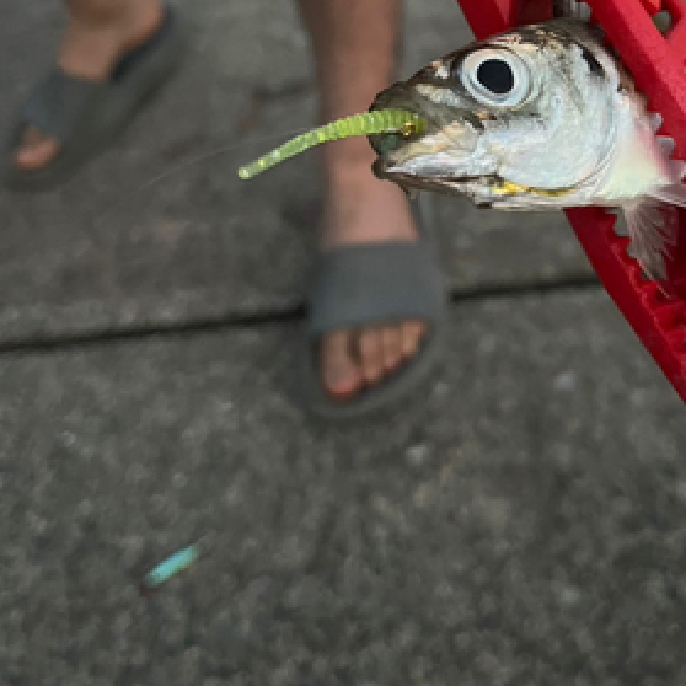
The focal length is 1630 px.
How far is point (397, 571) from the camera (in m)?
1.065
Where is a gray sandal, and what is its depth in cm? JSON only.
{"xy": [374, 306], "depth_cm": 117.4}
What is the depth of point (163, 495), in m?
1.123
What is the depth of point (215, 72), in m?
1.449
